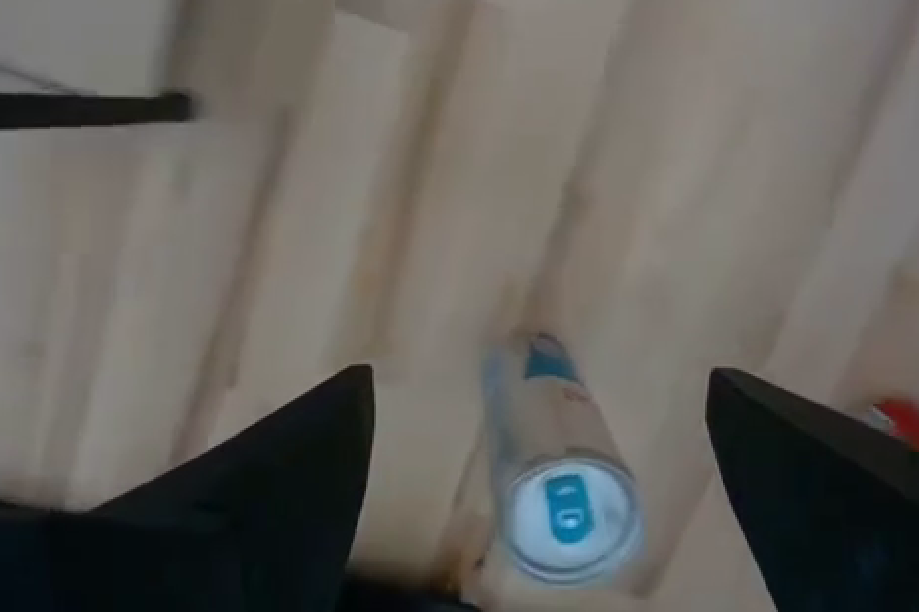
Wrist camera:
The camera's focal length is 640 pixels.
Q: How far off is the can at <569, 515> from the hand's fingertips?
[A] 18 cm
[B] 6 cm
[C] 9 cm
[D] 13 cm
A: D
